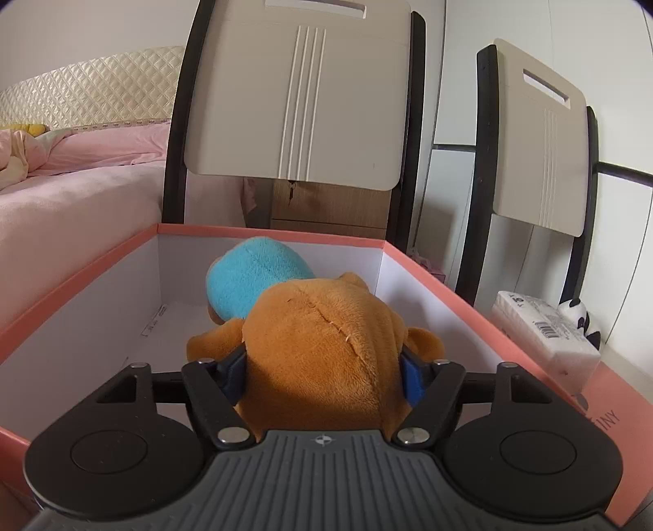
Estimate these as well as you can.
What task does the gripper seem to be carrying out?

It seems to be picking up a plush toy from, or placing it into, an open box.

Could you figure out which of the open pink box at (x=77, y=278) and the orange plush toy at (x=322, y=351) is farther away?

The open pink box.

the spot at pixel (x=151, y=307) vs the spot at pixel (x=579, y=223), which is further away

The spot at pixel (x=579, y=223).

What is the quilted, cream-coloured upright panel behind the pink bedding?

It is the headboard of a bed.

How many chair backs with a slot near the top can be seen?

Two chair backs can be seen.

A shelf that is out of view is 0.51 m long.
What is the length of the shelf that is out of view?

The shelf is 0.51 m long.

